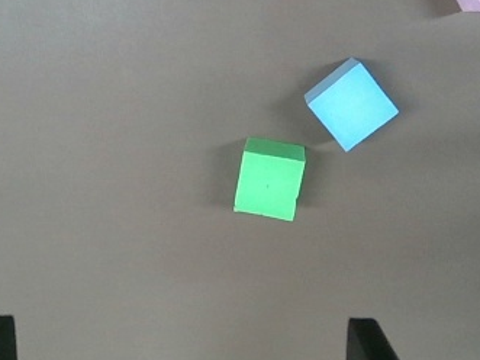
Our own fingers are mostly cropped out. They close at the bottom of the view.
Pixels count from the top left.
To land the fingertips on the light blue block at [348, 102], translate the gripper 5.2 inches right, 2.5 inches up and 14.2 inches forward.
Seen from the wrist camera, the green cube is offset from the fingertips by 2.5 inches right.
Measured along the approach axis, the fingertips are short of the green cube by 14.8 inches.
